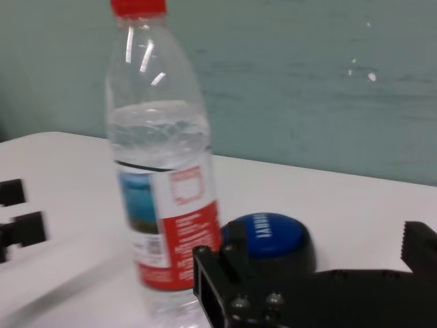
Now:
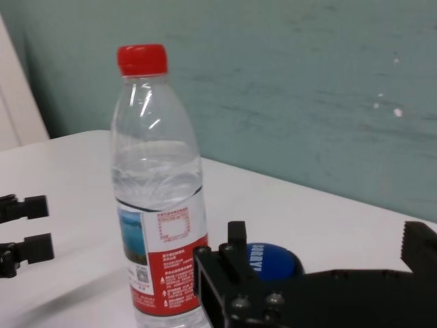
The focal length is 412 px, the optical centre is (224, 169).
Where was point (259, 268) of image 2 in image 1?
[267, 234]
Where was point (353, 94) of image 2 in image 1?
[325, 64]
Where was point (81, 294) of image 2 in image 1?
[68, 290]
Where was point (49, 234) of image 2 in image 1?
[39, 213]
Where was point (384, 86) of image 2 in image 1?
[356, 52]
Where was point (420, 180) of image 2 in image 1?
[398, 142]
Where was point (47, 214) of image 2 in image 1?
[26, 200]
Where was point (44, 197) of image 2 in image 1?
[20, 180]
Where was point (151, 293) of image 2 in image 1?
[165, 266]
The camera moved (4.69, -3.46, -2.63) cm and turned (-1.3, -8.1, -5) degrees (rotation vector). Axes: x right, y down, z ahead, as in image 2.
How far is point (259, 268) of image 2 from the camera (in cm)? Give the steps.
Match in image 1: (267, 234)
Lens distortion: small
With the camera's turn undone = (267, 234) rotated by (1.3, 8.1, 5) degrees = (321, 232)
Disparity in x = 321 - 259 = 62 px
Pixels from centre = 321 - 224 = 97 px
Depth = (focal length * move right - pixels from centre * move ahead) / disparity = (412 * 4.69 - 97 * (-2.63)) / 62 = (1932.28 - (-255.11)) / 62 = 2187.39 / 62 = 35.3 cm
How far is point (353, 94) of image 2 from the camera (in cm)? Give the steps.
Match in image 1: (325, 64)
Lens distortion: small
With the camera's turn undone = (325, 64) rotated by (1.3, 8.1, 5) degrees = (400, 61)
Disparity in x = 400 - 353 = 47 px
Pixels from centre = 400 - 224 = 176 px
Depth = (focal length * move right - pixels from centre * move ahead) / disparity = (412 * 4.69 - 176 * (-2.63)) / 47 = (1932.28 - (-462.88)) / 47 = 2395.16 / 47 = 51.0 cm
